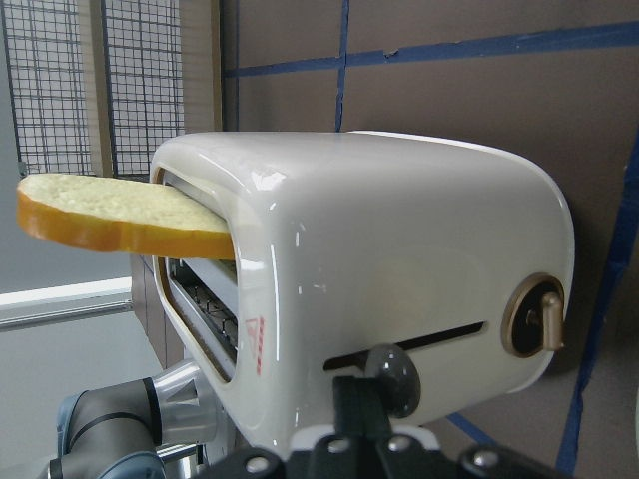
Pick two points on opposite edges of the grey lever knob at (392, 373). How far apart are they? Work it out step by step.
Actual span ≈ 2.4 cm
Edge pixels: (374, 346), (416, 410)
Apparent span = √((416 − 374)² + (410 − 346)²) = 77 px
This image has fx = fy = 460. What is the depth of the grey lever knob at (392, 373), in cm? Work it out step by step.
Distance = focal length × actual span / apparent span = 460 × 2.4 / 77 = 14.3 cm
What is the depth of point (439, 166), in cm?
19.9
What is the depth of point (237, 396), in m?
0.198
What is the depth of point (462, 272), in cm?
18.1
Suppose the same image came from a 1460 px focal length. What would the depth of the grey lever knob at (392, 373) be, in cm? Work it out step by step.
Distance = focal length × actual span / apparent span = 1460 × 2.4 / 77 = 45.5 cm
